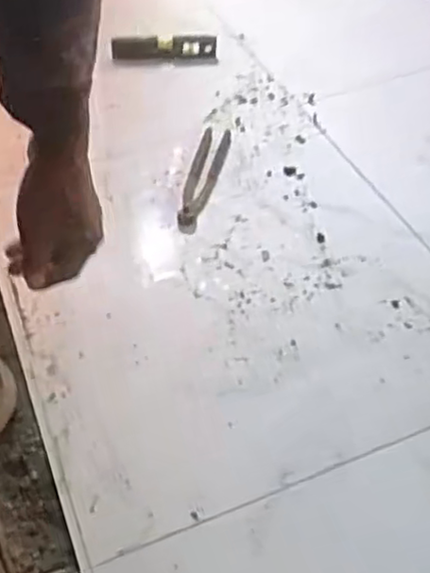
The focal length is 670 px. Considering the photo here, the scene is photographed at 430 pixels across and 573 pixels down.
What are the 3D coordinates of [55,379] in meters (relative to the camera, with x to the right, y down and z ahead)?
(-0.206, 0.118, 0.861)

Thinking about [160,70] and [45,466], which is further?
[160,70]

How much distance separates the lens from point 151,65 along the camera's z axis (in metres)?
1.350

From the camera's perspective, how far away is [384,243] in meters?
1.041

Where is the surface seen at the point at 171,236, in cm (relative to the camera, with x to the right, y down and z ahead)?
(-6.9, -7.9, 103.8)

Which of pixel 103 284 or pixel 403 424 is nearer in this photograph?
pixel 403 424

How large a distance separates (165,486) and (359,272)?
1.366 ft

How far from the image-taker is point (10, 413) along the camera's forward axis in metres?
0.829

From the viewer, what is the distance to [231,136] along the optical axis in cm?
116.2

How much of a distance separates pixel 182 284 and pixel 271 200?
21.5 centimetres

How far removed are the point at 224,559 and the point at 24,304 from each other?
1.337ft

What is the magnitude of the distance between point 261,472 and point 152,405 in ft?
0.503

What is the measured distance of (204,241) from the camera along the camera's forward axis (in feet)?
3.394

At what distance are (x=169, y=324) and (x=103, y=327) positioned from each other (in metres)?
0.092

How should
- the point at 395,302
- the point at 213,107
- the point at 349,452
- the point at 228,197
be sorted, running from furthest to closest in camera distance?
the point at 213,107, the point at 228,197, the point at 395,302, the point at 349,452

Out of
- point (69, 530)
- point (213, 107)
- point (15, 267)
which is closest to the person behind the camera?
point (15, 267)

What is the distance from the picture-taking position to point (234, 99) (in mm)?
1224

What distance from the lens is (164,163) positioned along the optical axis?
1117 millimetres

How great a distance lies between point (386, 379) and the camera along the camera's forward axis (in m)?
0.914

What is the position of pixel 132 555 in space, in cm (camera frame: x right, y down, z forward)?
(-9.2, 28.6, 75.7)

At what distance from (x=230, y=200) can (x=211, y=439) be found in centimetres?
40.3

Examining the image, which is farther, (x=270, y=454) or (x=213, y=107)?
(x=213, y=107)

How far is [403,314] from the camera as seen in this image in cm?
95.8
